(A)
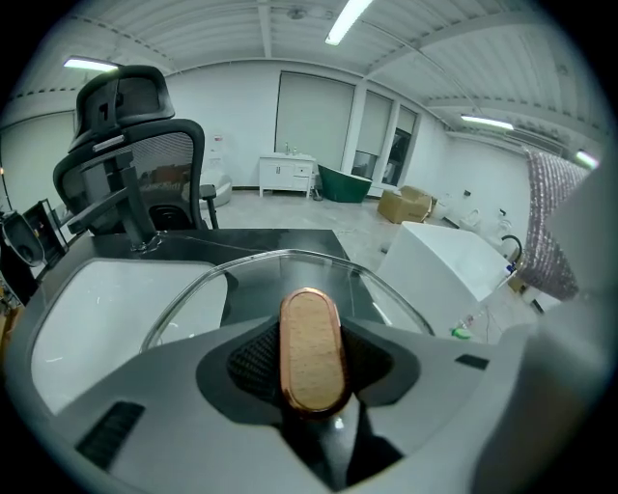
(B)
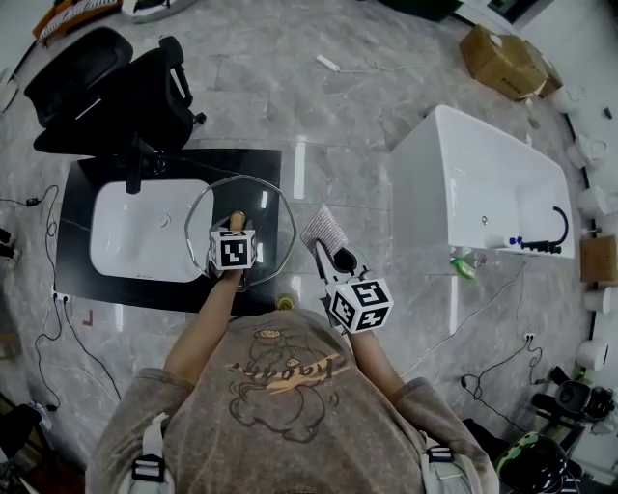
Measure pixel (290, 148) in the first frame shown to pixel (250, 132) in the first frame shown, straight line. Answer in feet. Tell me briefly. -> Just about 2.9 ft.
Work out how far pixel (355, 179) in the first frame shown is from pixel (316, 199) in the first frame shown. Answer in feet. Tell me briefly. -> Straight line: 2.8 ft.
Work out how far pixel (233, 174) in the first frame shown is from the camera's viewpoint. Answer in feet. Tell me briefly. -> 8.9 ft or so.
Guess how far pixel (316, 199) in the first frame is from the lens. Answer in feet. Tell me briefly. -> Roughly 9.3 ft.
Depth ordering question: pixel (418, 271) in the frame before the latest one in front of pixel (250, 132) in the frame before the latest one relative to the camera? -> Yes.
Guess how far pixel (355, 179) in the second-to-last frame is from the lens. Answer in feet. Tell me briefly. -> Its depth is about 8.6 ft.
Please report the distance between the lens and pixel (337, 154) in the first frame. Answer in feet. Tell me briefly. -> 9.7 ft from the camera.
